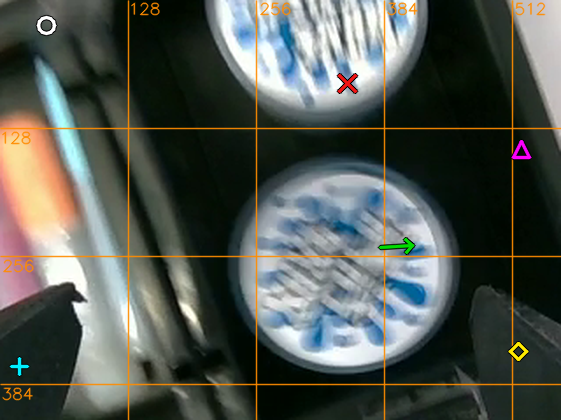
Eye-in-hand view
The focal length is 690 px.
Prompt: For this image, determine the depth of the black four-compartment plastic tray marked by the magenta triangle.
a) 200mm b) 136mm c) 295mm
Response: a

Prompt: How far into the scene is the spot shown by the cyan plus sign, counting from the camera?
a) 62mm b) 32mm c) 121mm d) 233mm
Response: c

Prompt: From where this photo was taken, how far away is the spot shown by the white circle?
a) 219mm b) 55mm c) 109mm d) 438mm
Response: a

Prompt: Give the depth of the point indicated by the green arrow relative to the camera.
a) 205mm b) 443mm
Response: a

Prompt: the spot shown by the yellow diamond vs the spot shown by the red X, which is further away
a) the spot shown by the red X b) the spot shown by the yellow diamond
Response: a

